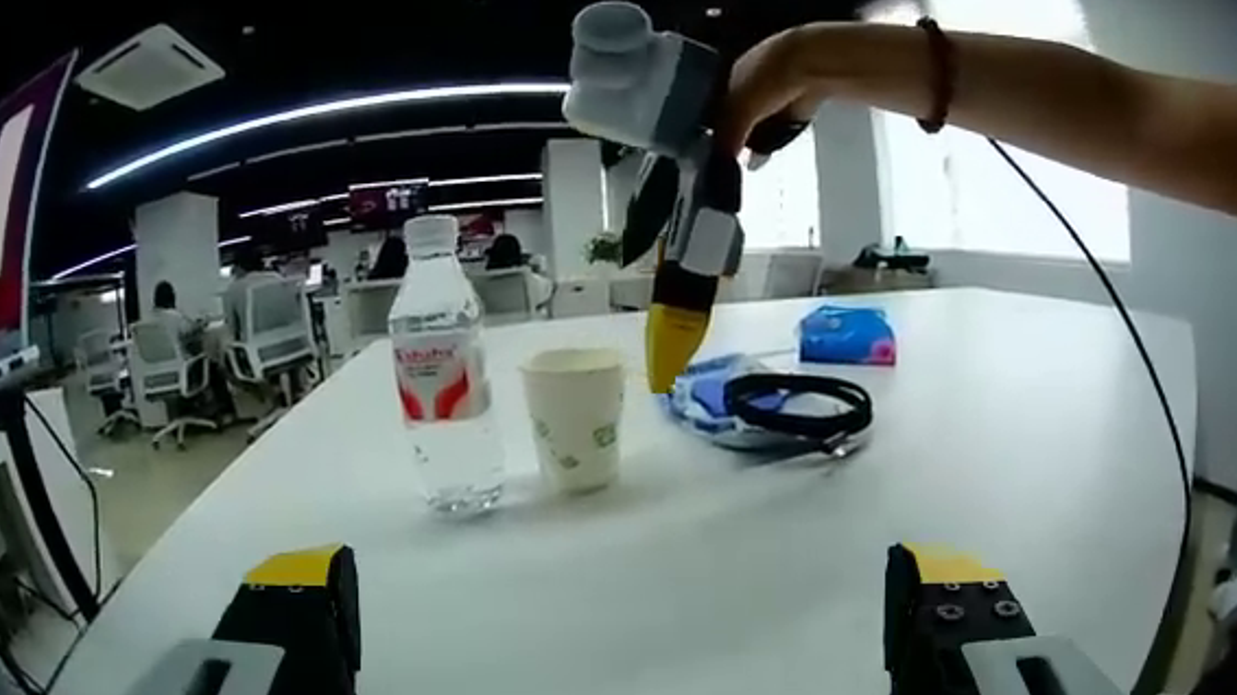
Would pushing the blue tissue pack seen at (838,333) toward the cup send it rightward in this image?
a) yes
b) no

b) no

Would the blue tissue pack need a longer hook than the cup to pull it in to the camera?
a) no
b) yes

b) yes

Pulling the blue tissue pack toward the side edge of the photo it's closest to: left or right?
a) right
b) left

a) right

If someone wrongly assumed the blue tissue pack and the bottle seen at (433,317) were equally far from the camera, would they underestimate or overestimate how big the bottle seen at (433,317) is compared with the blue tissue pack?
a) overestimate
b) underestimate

a) overestimate

